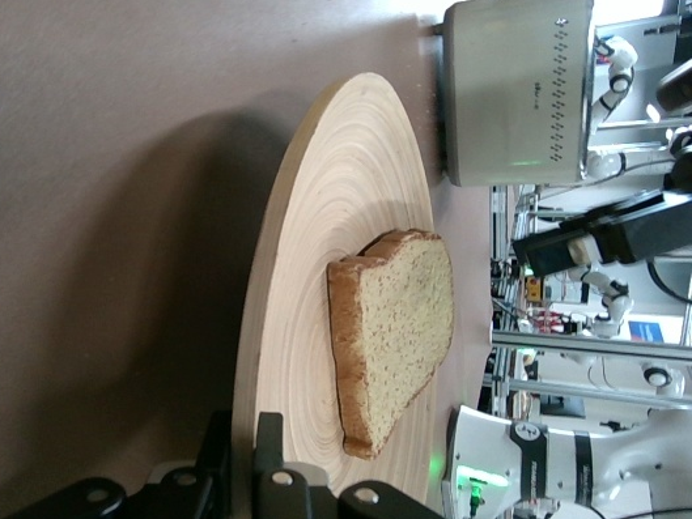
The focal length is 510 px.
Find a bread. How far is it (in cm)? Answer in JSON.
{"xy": [391, 293], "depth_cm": 28.7}
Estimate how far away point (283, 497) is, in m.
0.111
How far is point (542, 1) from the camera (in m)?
0.598
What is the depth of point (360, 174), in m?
0.271
